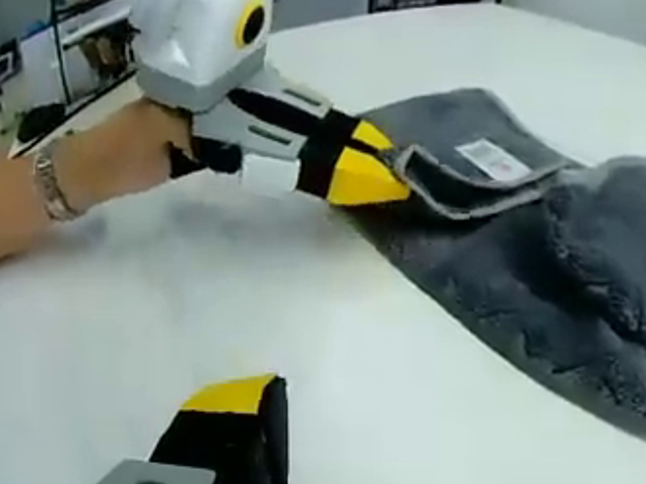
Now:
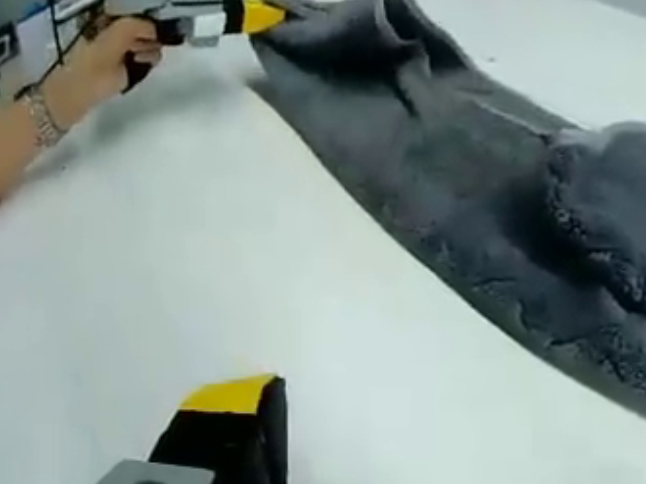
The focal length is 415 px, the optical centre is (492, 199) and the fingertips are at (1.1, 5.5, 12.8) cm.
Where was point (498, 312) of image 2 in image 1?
[502, 343]
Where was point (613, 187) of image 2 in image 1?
[610, 222]
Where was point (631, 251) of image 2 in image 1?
[627, 284]
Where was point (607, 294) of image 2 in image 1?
[605, 325]
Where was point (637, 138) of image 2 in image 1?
[633, 172]
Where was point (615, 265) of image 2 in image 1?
[612, 297]
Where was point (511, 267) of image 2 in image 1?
[514, 300]
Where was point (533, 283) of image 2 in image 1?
[535, 314]
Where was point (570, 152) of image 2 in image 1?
[568, 191]
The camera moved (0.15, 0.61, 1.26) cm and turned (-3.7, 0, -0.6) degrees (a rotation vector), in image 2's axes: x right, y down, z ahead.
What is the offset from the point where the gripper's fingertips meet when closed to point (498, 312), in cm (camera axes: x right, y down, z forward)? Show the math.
Same point in image 1: (502, 343)
Lens distortion: small
With the camera's turn undone = (502, 343) rotated by (3.7, 0, 0.6) degrees = (500, 314)
Parallax in x = 500 - 498 = 2 px, too small to triangulate
Depth by eye ≈ 18.9 cm
Right of the camera ≈ 0.2 cm
Down from the camera ≈ 5.3 cm
Offset = (right, down, depth) - fingertips = (0.2, 5.3, 18.9) - (1.1, 5.5, 12.8) = (-0.9, -0.2, 6.1) cm
Would the fingertips close on that exact spot? no
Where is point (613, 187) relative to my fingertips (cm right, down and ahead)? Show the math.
Same point in image 1: (610, 222)
Lens distortion: small
With the camera's turn undone = (610, 222) rotated by (3.7, 0, 0.6) degrees = (610, 196)
Parallax in y = 196 - 187 = 9 px, too small to triangulate
Depth by eye ≈ 21.9 cm
Right of the camera ≈ 6.6 cm
Down from the camera ≈ -0.7 cm
Offset = (right, down, depth) - fingertips = (6.6, -0.7, 21.9) - (1.1, 5.5, 12.8) = (5.5, -6.2, 9.1) cm
Would the fingertips close on that exact spot? no
